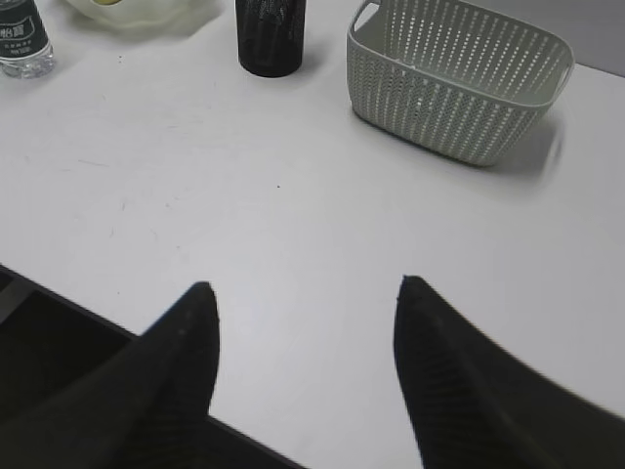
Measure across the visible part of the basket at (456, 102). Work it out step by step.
True size ≈ 19.1 cm
Opposite edges: (347, 36), (545, 112)
Size in the image = √((545 - 347)² + (112 - 36)²) = 212 px
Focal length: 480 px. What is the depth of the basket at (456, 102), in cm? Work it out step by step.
Depth = focal length · true size / size in the image = 480 · 19.1 / 212 = 43.2 cm
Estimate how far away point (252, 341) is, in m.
0.356
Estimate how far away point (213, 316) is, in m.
0.112
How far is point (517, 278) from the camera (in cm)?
40.6
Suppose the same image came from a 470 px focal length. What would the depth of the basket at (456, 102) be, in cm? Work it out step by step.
Depth = focal length · true size / size in the image = 470 · 19.1 / 212 = 42.3 cm
